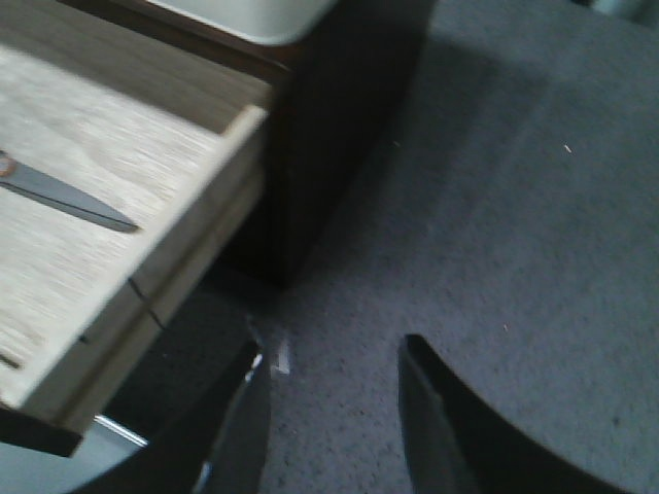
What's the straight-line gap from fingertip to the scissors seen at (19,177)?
8.9 inches.
